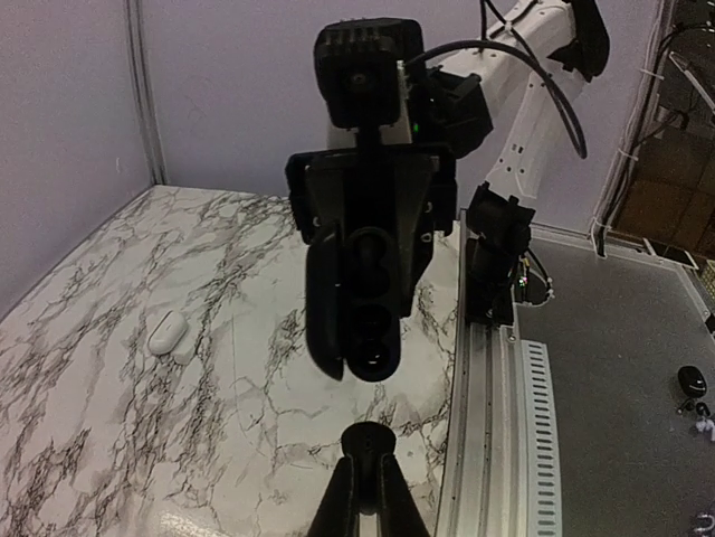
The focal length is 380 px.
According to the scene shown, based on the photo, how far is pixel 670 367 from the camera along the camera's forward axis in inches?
16.77

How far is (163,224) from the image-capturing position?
654 mm

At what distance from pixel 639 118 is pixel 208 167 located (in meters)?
0.91

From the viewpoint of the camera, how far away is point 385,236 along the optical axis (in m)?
0.16

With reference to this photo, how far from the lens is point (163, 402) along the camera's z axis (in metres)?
0.37

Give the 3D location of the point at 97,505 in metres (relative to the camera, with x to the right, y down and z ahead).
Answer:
(-0.267, 0.228, 0.263)

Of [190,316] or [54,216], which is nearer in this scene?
[190,316]

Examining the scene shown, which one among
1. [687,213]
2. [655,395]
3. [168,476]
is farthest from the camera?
[687,213]

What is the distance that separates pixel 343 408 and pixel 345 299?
0.27 m

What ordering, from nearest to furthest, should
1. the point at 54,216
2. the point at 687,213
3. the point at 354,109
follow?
the point at 354,109 < the point at 54,216 < the point at 687,213

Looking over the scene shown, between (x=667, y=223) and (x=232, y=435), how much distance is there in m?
2.93

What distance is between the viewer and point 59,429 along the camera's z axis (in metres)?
0.32

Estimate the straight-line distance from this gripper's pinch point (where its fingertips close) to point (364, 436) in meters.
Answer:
0.01

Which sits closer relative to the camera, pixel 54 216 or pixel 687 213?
pixel 54 216

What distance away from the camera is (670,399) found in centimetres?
38.3

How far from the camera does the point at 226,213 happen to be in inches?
27.12

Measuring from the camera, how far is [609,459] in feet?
1.08

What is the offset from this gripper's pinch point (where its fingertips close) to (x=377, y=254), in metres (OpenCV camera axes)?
(0.004, -0.062, 0.069)

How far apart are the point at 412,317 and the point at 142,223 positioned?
0.56 metres

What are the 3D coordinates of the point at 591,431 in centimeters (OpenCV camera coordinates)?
(26.5, 18.1, 36.1)

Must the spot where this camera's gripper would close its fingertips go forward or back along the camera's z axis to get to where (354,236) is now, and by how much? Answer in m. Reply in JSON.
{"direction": "forward", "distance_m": 0.071}

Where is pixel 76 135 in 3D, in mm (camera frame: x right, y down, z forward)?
(-567, -275, 558)

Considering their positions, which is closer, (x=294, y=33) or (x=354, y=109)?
(x=354, y=109)

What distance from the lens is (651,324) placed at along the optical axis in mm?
494

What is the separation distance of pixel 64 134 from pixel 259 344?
572mm

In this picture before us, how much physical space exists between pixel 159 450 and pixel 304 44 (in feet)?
2.23

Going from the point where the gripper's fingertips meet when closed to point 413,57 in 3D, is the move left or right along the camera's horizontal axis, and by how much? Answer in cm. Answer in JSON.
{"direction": "right", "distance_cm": 3.4}
